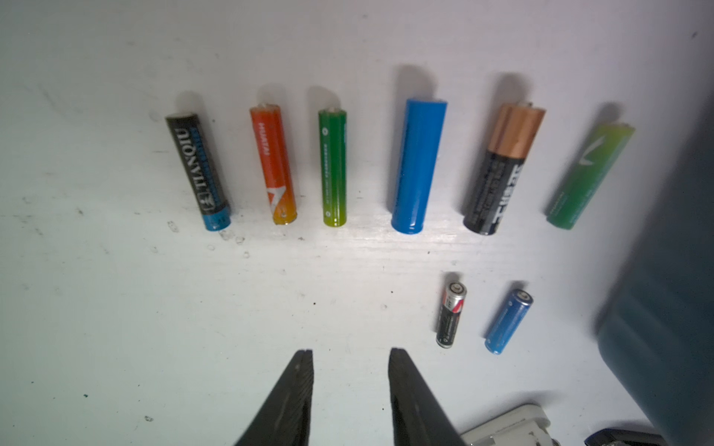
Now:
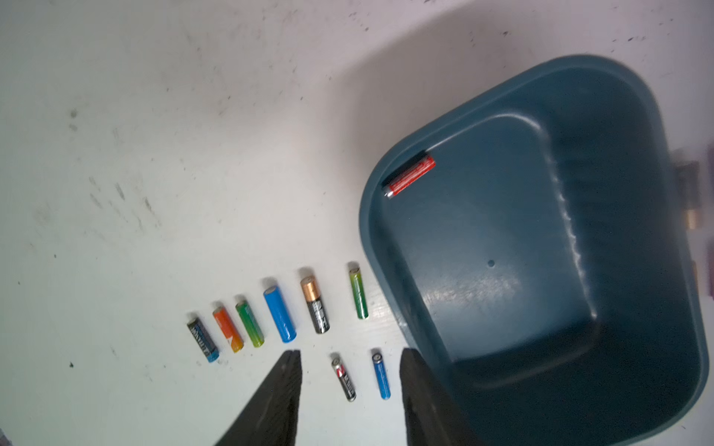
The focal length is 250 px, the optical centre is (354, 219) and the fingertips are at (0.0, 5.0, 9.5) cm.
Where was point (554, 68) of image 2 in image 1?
out of view
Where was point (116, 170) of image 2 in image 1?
out of view
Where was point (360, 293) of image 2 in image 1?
[598, 178]
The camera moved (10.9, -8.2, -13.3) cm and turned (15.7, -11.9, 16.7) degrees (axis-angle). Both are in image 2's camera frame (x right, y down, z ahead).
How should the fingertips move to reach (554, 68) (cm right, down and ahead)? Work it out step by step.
Match in image 1: out of view, so can't triangulate
Estimated depth ≈ 12.5 cm
Right of the camera ≈ 10.0 cm
Down from the camera ≈ -7.1 cm
From the fingertips = (right, down, depth) - fingertips = (10.0, -7.1, 12.5) - (0.0, 5.0, 9.5) = (10.0, -12.1, 3.0) cm
Would closing now pinch that exact spot? no
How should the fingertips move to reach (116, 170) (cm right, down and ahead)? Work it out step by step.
Match in image 1: out of view, so can't triangulate
Estimated depth ≈ 21.1 cm
Right of the camera = (x - centre x) * depth / focal length = (116 - 354) * 21.1 / 250 = -20.1 cm
Down from the camera = (y - centre y) * depth / focal length = (170 - 219) * 21.1 / 250 = -4.1 cm
From the fingertips = (right, down, depth) - fingertips = (-20.1, -4.1, 21.1) - (0.0, 5.0, 9.5) = (-20.1, -9.1, 11.6) cm
Would closing now pinch that exact spot? no
